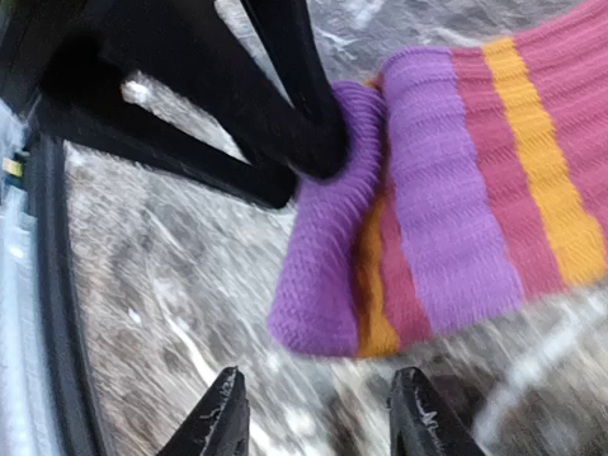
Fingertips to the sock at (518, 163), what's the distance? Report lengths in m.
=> 0.069 m
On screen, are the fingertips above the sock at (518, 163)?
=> no
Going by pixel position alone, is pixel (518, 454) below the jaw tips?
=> yes
